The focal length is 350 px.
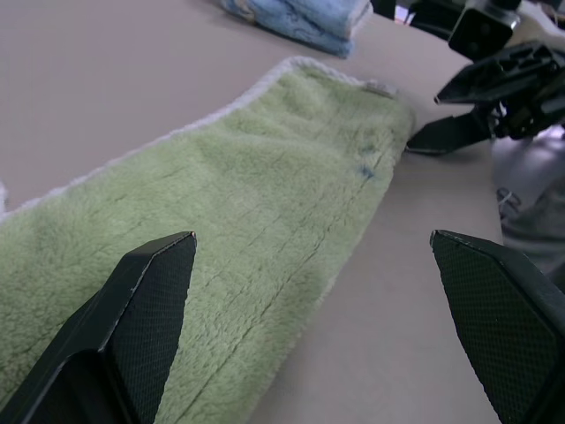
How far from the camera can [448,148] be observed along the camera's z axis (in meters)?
0.261

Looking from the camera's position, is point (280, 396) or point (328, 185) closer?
point (280, 396)

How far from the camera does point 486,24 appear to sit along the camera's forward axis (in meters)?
0.261

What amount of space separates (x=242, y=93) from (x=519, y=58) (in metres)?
0.186

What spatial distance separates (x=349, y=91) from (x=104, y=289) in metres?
0.251

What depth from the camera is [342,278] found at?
0.154m

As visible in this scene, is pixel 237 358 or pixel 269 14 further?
pixel 269 14

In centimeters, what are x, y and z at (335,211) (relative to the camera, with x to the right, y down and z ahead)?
(2.7, -0.2, 17.8)

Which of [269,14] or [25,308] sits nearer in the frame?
[25,308]

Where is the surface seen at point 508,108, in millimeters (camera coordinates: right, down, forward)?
(162, -77, 247)

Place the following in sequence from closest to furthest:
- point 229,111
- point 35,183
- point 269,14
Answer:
1. point 35,183
2. point 229,111
3. point 269,14

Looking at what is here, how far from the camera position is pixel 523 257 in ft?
0.242

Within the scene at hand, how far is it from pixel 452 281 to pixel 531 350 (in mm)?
30

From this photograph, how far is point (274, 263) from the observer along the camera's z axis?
144mm

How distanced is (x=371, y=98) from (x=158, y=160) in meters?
0.177

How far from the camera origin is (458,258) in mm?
88

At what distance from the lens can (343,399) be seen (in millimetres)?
122

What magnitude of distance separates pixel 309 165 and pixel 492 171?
0.583 ft

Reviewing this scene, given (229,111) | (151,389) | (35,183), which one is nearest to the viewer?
(151,389)

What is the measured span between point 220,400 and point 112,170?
0.354 ft

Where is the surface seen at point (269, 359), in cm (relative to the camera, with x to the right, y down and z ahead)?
(-0.4, 5.0, 11.9)

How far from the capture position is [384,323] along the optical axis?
14.7 cm

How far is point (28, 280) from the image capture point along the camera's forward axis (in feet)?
0.352
